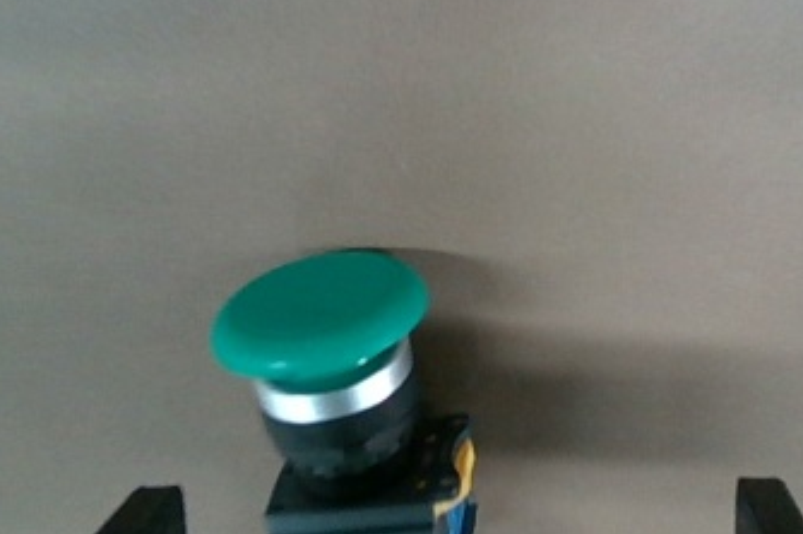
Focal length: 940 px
In which direction and by how much should the end effector translate sideways to align with the green-capped button, in centimetres? 2.7 cm to the left.
Up-down offset from the TCP line to the green-capped button, per the wrist camera, in centimetres? 3.1 cm up.
